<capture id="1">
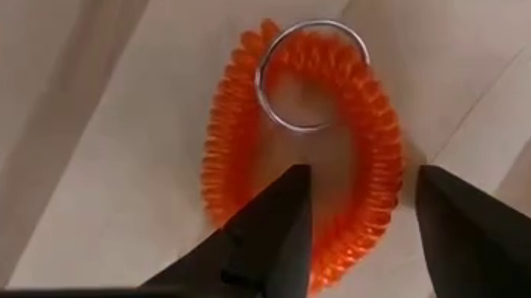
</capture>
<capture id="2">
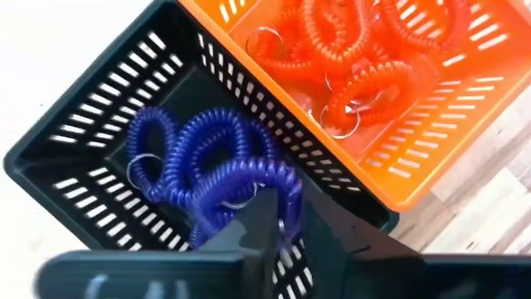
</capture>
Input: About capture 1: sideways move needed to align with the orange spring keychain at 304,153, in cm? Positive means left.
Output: 1.5
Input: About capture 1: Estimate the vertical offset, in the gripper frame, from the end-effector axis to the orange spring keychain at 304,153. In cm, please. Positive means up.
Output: 0.7
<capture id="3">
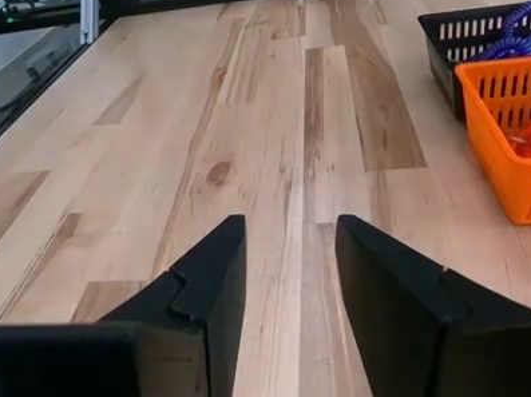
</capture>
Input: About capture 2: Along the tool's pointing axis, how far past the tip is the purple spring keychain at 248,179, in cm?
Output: 1.7
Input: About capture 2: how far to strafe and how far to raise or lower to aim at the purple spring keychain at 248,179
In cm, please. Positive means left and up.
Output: (1.9, 0.0)
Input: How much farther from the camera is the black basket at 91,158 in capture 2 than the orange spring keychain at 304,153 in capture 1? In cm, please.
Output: 5.3
